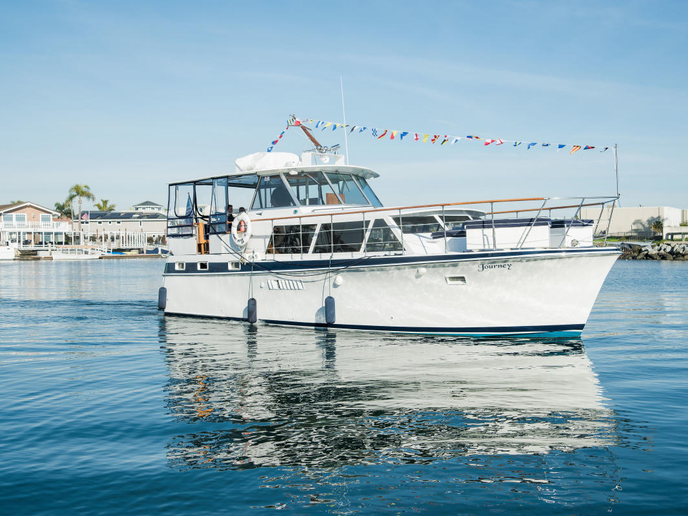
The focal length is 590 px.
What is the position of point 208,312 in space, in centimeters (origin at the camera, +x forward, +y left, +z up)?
(1698, 393, -159)

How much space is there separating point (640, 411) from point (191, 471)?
5888 millimetres

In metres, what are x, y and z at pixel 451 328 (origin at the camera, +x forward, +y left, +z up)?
(12.88, -2.36, -1.56)

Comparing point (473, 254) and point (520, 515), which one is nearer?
point (520, 515)

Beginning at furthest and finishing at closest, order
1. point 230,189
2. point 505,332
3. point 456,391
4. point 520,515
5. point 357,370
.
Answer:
point 230,189
point 505,332
point 357,370
point 456,391
point 520,515

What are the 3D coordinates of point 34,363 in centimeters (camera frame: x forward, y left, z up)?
(1180, 623, -211)

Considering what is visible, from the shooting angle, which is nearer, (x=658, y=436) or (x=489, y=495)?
(x=489, y=495)

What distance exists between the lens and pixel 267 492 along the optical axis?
18.3 feet

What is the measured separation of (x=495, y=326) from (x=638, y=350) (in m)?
3.13

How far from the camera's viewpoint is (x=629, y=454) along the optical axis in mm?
6314

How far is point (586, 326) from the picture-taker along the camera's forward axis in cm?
1627

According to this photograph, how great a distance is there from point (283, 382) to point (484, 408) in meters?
3.41

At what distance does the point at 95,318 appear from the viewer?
1893cm

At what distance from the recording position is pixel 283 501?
539 centimetres

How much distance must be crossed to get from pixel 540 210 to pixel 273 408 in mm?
7176

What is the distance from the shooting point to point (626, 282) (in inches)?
1291

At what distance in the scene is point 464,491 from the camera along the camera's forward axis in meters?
5.52

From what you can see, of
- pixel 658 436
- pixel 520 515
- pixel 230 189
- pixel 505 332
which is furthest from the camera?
pixel 230 189

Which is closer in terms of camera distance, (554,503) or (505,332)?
(554,503)

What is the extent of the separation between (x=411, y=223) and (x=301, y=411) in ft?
22.9

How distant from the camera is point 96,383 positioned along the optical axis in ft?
32.6

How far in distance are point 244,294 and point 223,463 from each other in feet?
32.0

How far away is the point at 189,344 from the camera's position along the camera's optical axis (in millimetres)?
13613
